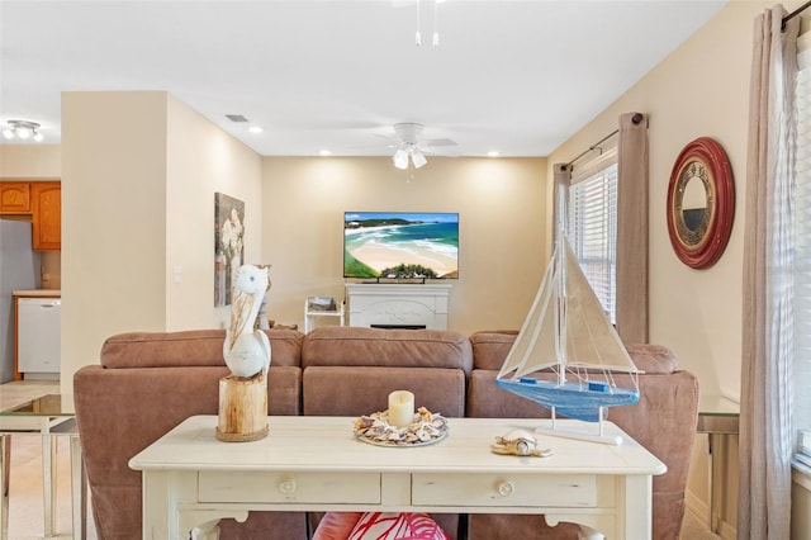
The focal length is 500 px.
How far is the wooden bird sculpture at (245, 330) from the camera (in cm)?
157.6
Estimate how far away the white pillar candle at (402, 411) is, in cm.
155.6
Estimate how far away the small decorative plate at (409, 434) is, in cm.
150.1
